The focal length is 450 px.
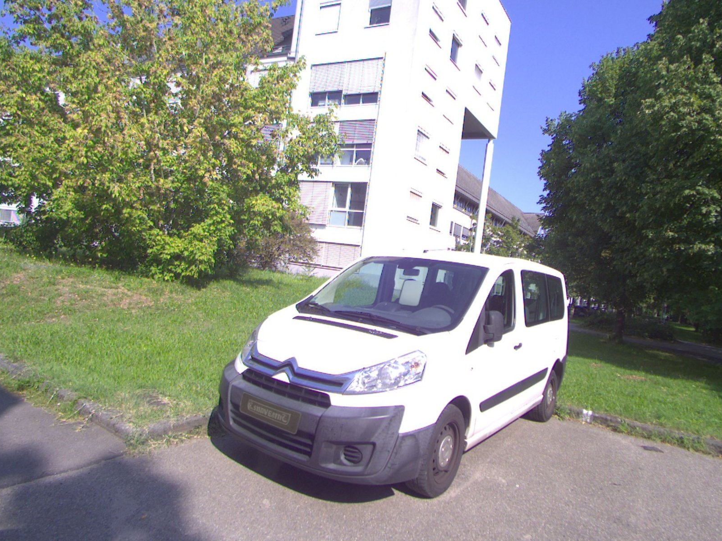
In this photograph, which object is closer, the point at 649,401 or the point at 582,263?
the point at 649,401

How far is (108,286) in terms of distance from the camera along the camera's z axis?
9029mm

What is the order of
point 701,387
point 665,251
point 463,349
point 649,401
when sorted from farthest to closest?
point 665,251, point 701,387, point 649,401, point 463,349

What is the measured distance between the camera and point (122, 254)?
34.4 ft

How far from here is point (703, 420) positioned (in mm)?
5829

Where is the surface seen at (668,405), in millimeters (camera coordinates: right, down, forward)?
(4640, 1964, 6457)

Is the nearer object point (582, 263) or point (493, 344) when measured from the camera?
point (493, 344)

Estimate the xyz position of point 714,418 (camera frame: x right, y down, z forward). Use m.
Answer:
(5.03, 2.03, 6.07)

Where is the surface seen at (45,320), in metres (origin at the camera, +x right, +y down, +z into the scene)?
(-4.79, 0.75, 7.00)

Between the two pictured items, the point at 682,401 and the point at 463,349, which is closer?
the point at 463,349

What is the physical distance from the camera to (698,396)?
7.84 m

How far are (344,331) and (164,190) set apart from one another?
8537mm

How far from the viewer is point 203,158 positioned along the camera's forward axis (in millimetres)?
9507

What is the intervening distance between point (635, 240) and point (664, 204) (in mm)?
2759

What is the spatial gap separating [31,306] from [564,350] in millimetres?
8301

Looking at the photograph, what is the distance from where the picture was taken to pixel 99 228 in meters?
11.0

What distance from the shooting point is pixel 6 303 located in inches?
299

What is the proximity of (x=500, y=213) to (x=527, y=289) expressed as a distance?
64.1m

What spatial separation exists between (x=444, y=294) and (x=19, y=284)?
7.91m

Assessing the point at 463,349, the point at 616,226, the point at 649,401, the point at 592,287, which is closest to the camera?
the point at 463,349

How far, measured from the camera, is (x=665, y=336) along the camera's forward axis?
22.9m

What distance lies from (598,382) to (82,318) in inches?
350

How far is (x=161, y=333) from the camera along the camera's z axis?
22.8 feet
